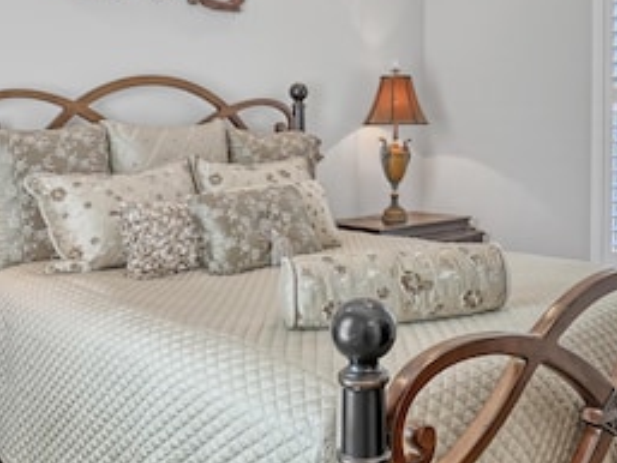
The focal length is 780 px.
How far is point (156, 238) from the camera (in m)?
2.609
